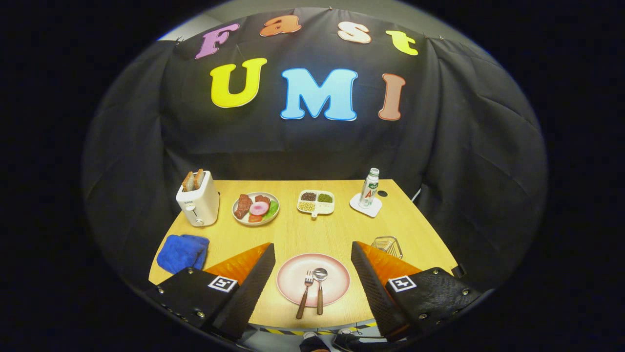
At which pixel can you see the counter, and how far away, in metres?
(337, 230), 0.565 metres

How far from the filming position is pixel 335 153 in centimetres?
81.9

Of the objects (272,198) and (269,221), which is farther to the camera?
(272,198)

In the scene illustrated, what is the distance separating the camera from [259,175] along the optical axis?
839mm

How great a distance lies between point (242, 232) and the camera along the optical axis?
50.7 cm

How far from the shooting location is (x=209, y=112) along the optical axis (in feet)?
1.99

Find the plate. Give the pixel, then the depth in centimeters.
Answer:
[337,283], 35.0 centimeters

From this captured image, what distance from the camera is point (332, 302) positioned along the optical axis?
0.29 m

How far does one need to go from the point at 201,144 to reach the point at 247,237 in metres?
0.63

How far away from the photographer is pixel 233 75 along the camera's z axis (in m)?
0.52

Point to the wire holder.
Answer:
[388,246]

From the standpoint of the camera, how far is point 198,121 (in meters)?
0.62

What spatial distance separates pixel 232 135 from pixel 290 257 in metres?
0.69

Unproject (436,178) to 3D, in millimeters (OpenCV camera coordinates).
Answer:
(762, -29, 805)

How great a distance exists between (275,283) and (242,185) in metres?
0.61

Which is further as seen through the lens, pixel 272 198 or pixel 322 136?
pixel 322 136

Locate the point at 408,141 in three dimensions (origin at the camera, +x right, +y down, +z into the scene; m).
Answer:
(0.552, -0.280, 0.811)

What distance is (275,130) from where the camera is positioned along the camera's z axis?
718mm

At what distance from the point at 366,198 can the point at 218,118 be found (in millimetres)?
839

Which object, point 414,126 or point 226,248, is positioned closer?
point 226,248
